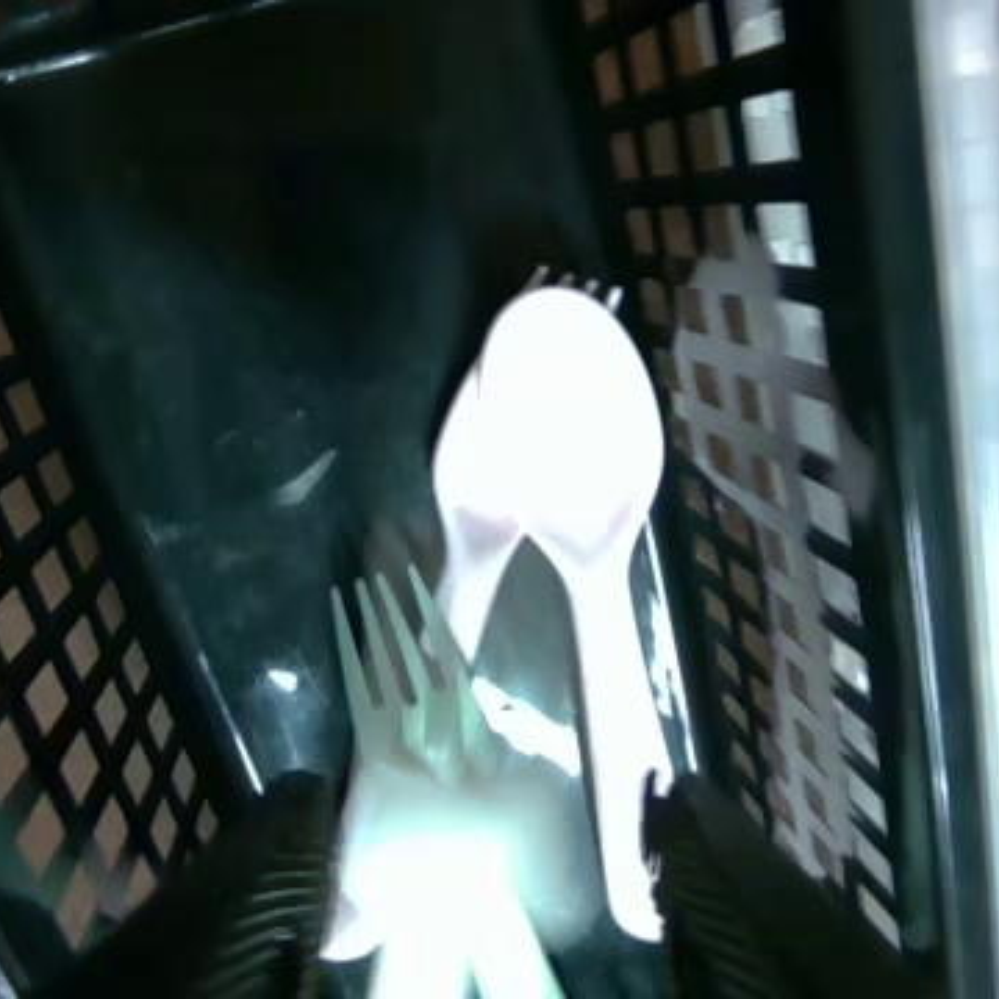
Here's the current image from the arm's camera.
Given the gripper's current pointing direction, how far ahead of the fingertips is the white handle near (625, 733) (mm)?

80 mm

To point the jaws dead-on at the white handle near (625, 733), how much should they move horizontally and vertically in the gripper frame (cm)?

Right 3 cm, then down 6 cm

